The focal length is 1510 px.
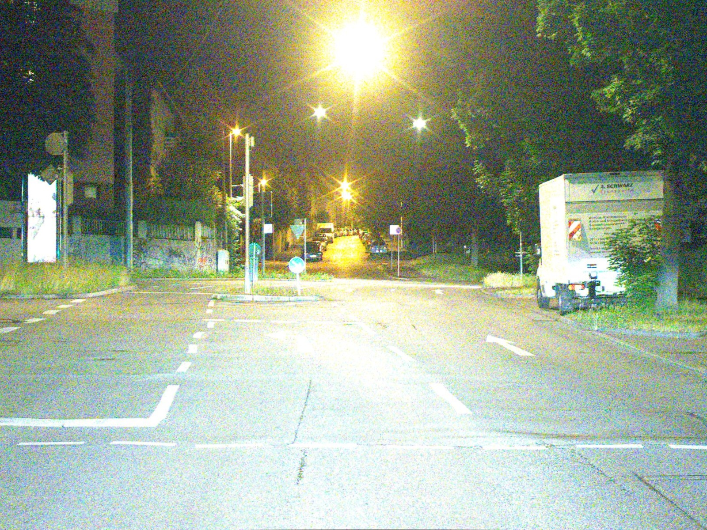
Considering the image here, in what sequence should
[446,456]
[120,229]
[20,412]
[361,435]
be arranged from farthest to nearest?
[120,229] → [20,412] → [361,435] → [446,456]

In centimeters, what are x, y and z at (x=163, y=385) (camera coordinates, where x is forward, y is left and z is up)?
(1619, 203, -128)

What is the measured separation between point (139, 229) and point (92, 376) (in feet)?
171

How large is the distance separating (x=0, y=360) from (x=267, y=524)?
38.2 ft

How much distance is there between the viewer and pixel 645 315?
28.3m

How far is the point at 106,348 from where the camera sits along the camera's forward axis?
21.6 metres

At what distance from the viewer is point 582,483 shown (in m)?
9.84

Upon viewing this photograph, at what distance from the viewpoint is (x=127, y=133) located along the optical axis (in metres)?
73.4

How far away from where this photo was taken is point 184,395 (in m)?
15.2

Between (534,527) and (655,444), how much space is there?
3542mm

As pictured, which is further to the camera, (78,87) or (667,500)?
(78,87)

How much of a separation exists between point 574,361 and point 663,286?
9.13 m

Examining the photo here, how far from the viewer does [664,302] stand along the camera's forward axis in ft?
95.6

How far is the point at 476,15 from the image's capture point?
44.8 metres

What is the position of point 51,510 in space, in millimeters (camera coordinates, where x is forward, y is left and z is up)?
(8689, 1729, -1398)

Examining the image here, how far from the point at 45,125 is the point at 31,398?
115 ft

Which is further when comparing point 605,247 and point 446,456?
point 605,247

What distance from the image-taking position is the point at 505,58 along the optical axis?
1808 inches

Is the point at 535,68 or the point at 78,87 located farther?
the point at 78,87

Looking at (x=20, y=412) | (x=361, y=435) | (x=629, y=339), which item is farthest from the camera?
(x=629, y=339)

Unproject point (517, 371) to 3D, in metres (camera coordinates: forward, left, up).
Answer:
(18.71, -2.02, -1.30)

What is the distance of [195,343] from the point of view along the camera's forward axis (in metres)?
22.4

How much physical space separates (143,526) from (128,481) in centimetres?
154
